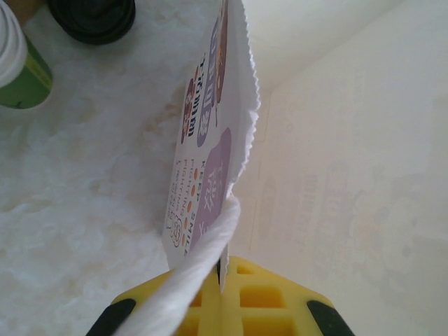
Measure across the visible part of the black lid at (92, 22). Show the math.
Actual size ≈ 7.8 cm
Edges: (58, 22), (132, 22)
Size in the image = 132 - 58 = 74 px
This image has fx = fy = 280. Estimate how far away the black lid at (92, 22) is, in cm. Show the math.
Distance = focal length × actual size / size in the image = 280 × 7.8 / 74 = 29.5 cm
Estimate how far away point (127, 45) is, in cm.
34.0
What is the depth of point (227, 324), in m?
0.056
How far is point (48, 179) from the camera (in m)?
0.316
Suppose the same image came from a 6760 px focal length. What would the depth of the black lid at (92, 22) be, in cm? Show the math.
Distance = focal length × actual size / size in the image = 6760 × 7.8 / 74 = 712.5 cm
